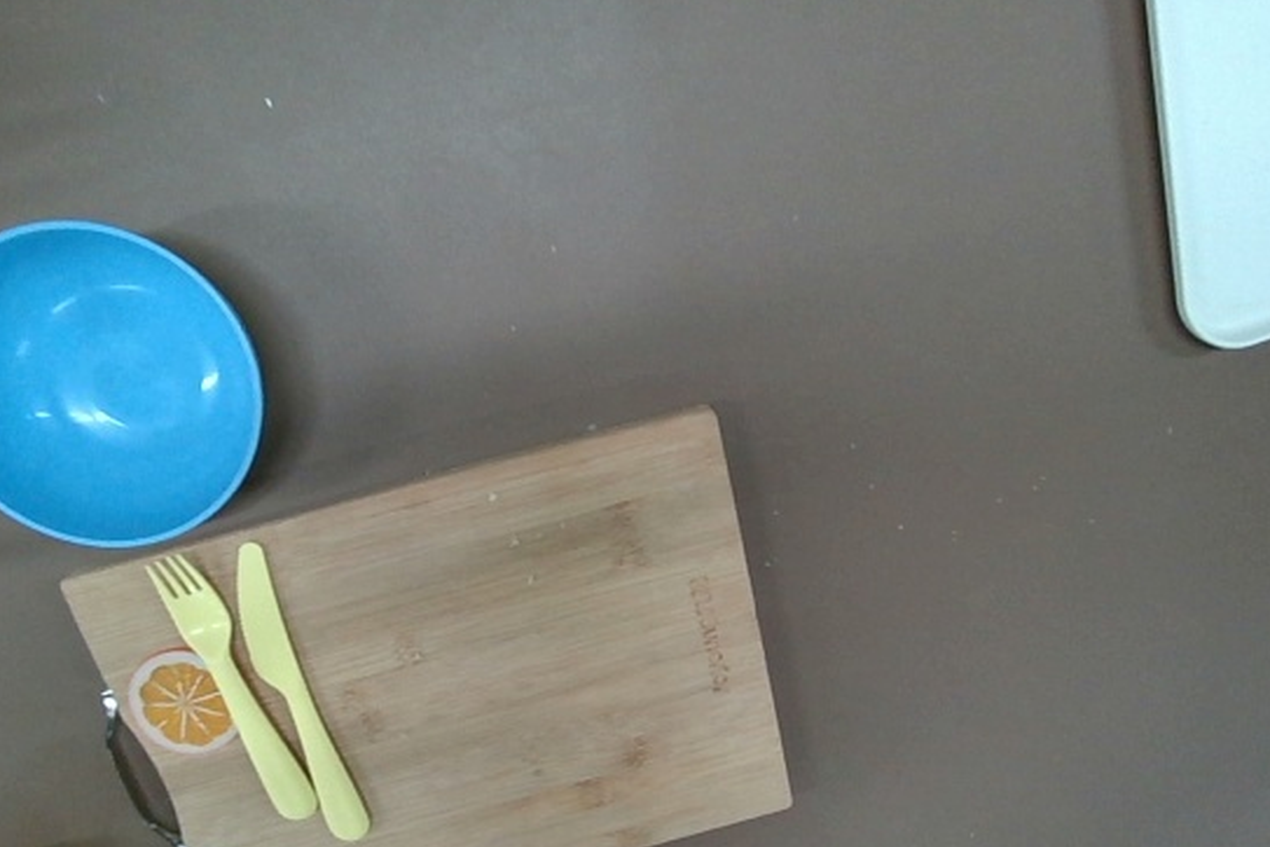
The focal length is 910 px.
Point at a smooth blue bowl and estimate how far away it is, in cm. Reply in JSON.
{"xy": [87, 370], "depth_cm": 40.3}
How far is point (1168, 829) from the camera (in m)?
0.565
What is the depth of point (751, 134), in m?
0.414
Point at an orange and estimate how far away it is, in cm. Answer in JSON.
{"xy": [181, 714], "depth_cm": 45.6}
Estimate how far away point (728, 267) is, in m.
0.432
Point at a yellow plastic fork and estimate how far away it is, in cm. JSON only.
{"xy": [199, 616], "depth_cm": 43.9}
